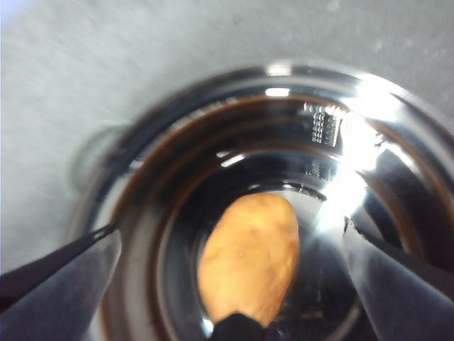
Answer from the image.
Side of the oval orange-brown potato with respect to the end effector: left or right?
right
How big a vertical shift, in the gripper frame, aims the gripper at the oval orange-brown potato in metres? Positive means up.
-0.047
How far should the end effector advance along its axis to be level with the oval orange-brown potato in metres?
0.046
